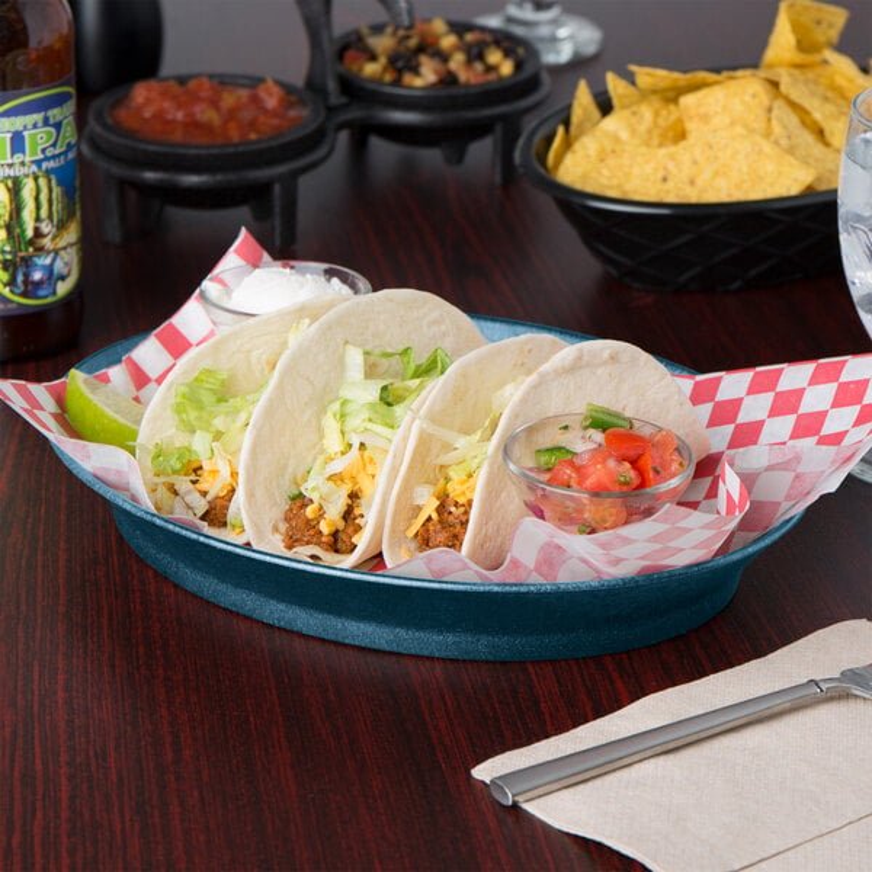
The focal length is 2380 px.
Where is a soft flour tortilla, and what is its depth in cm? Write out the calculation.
Pixel: (310, 401)
Edge pixels: (252, 544), (417, 291)
Apparent size = √((417 - 252)² + (544 - 291)²) = 302 px
Physical size ≈ 12.3 cm
Distance from the camera = focal length × physical size / apparent size = 2380 × 12.3 / 302 = 96.9 cm
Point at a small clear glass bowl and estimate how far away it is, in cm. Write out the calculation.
Pixel: (583, 500)
Edge pixels: (503, 459), (677, 500)
Apparent size = √((677 - 503)² + (500 - 459)²) = 179 px
Physical size ≈ 6.8 cm
Distance from the camera = focal length × physical size / apparent size = 2380 × 6.8 / 179 = 90.4 cm
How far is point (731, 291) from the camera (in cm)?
124.7
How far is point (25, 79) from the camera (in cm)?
108.4
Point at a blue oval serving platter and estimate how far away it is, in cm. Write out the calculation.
Pixel: (428, 602)
Edge pixels: (125, 538), (712, 614)
Apparent size = √((712 - 125)² + (614 - 538)²) = 592 px
Physical size ≈ 22.7 cm
Distance from the camera = focal length × physical size / apparent size = 2380 × 22.7 / 592 = 91.3 cm
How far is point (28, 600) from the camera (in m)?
0.95
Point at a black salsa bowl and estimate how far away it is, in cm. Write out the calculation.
Pixel: (215, 151)
Edge pixels: (90, 140), (323, 131)
Apparent size = √((323 - 90)² + (140 - 131)²) = 233 px
Physical size ≈ 12.3 cm
Distance from the camera = focal length × physical size / apparent size = 2380 × 12.3 / 233 = 125.6 cm
